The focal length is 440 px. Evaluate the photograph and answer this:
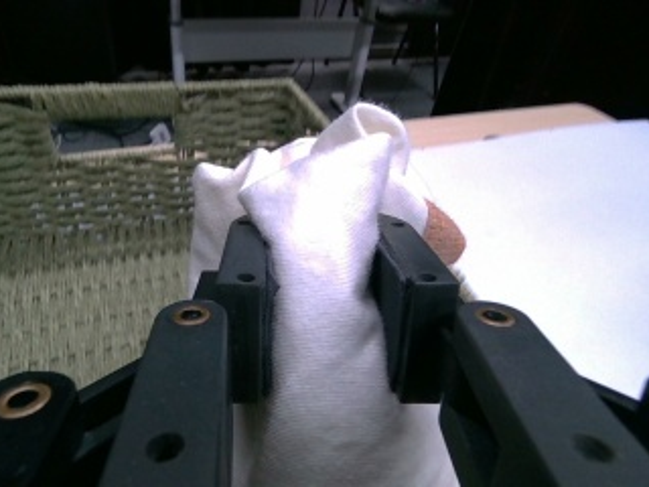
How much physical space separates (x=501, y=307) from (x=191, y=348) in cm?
5.3

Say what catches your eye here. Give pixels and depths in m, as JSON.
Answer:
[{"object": "white cloth", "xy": [327, 305], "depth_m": 0.091}, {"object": "basket", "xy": [9, 203], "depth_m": 0.290}]

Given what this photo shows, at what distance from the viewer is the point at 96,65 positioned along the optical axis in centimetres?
139.7

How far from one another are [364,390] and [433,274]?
27 mm

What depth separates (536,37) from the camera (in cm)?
137.0

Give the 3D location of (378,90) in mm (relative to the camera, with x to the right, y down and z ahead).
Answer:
(263, -767, 2233)

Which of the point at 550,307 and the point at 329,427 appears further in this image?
the point at 550,307

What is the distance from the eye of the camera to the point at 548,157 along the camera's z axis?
1.782 feet

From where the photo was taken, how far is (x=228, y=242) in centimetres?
9.0

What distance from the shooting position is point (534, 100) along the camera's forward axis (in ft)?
4.76

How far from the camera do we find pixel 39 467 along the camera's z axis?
45 mm

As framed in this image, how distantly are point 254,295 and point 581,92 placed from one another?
1.57m

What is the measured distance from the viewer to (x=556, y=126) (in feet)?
2.13

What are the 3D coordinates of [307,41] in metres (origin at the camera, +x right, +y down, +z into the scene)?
(-0.072, -0.802, 1.744)

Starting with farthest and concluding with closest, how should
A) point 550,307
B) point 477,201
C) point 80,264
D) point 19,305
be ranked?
point 477,201, point 550,307, point 80,264, point 19,305

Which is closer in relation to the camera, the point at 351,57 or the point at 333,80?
the point at 351,57

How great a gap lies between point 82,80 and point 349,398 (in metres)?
1.72

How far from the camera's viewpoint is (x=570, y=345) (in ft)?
1.08
